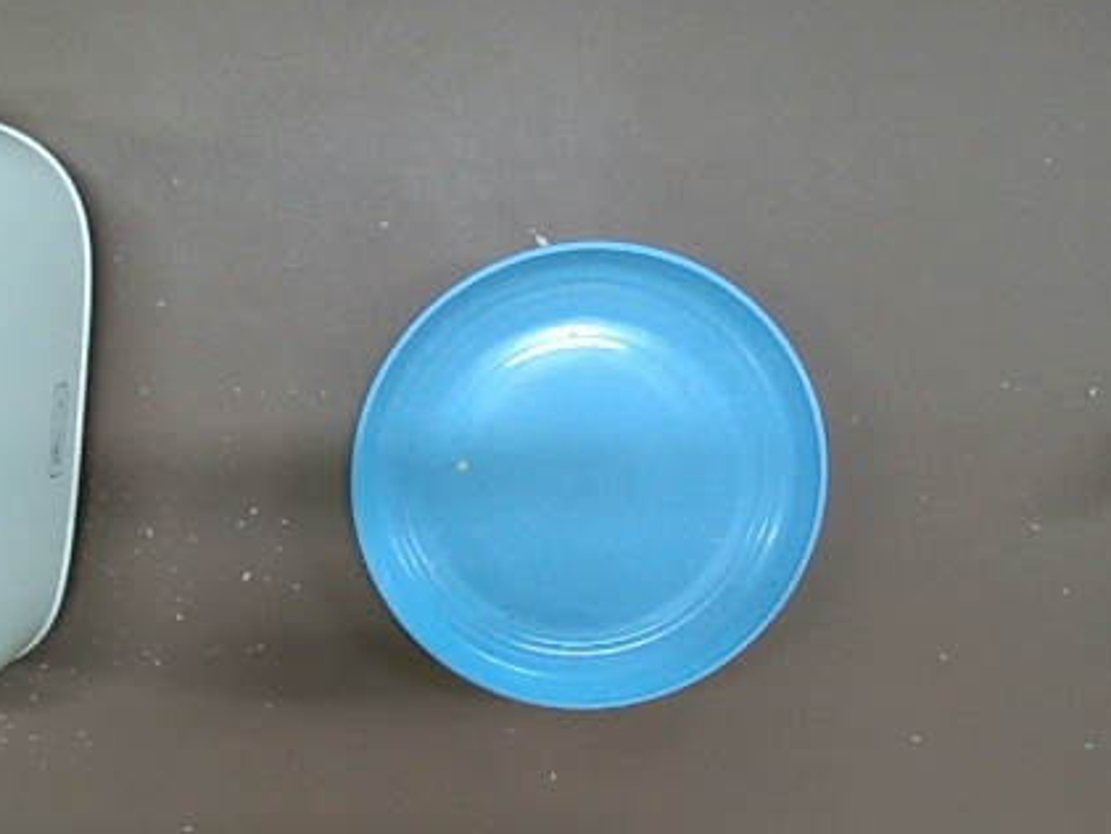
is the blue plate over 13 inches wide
no
